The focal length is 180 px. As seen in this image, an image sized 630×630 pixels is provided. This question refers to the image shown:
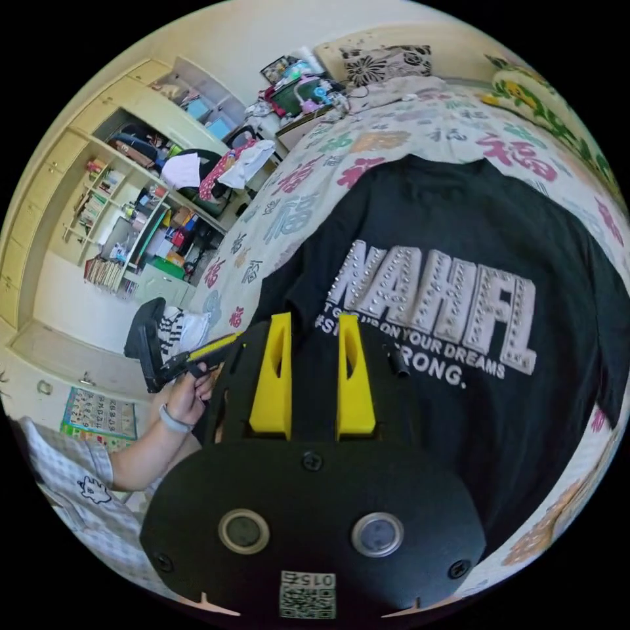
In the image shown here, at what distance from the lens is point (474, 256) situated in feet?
0.561

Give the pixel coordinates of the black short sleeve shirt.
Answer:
[459, 407]

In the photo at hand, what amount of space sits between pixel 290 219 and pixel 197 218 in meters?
1.954

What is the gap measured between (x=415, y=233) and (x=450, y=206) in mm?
83

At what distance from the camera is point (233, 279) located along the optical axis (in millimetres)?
480

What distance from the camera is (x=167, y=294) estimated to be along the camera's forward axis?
5.534 feet

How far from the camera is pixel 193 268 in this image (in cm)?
219.2

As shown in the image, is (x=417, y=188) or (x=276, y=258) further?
(x=276, y=258)

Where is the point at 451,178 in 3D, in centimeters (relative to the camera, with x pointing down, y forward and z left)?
(-24.8, 20.9, -24.3)

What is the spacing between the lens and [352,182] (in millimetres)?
352

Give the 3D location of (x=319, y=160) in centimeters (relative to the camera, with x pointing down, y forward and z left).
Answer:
(-54.2, 49.1, -2.2)

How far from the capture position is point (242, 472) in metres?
0.040

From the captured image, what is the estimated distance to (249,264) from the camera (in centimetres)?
45.6

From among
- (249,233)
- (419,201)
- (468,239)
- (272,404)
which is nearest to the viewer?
(272,404)

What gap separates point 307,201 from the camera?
0.417m

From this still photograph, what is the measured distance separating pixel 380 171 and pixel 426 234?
0.199m

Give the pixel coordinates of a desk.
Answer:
(306, 124)

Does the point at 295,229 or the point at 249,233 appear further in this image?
the point at 249,233

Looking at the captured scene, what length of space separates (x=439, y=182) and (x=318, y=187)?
304 mm
